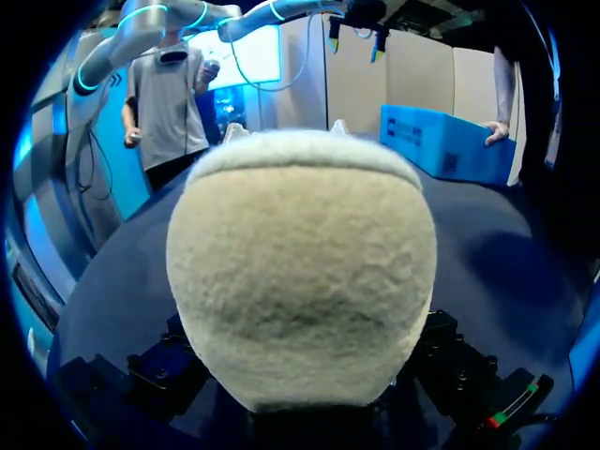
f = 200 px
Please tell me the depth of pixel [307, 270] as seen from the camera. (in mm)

About 42mm from the camera.

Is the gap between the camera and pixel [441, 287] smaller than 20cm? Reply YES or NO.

YES

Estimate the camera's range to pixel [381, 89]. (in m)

It's roughly 1.501m from the lens.

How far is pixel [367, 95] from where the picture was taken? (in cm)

The camera is 151.9cm from pixel [367, 95].

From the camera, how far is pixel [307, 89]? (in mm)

Maybe 1477mm.

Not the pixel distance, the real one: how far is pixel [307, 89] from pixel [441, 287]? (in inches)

Looks like 74.9in.

